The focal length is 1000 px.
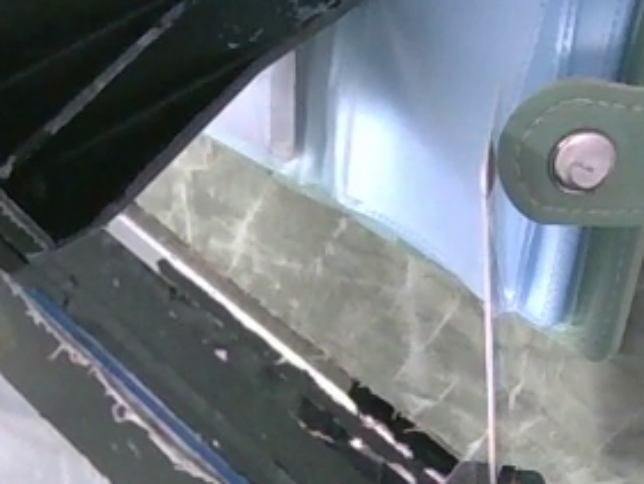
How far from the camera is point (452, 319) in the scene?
221mm

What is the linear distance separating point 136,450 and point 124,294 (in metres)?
0.06

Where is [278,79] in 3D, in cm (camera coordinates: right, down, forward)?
(-0.8, -3.5, 22.9)

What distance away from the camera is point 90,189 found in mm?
194

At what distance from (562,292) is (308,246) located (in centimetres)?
9.0

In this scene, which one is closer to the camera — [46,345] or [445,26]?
[445,26]

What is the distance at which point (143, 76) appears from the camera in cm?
19.1

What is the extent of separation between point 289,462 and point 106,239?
0.314 feet

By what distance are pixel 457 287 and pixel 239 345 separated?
0.09 m

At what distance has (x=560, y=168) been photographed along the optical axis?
138mm

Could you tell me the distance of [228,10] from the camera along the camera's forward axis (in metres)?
0.19

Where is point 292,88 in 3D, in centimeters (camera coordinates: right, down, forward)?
(-0.5, -3.3, 22.8)

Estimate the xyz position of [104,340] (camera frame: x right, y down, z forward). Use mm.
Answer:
(-71, 34, 356)

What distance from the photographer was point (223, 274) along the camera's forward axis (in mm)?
289

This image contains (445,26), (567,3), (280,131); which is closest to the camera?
(567,3)

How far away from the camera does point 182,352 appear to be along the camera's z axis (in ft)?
1.05

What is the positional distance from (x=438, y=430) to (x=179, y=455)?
121 millimetres

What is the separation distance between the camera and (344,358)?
0.843 feet

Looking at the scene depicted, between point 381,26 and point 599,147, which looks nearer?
point 599,147

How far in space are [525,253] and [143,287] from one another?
0.558 feet

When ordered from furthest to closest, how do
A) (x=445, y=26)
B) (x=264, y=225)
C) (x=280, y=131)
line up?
(x=264, y=225) > (x=280, y=131) > (x=445, y=26)

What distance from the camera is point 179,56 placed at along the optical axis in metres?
0.19

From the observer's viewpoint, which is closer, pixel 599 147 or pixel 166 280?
pixel 599 147
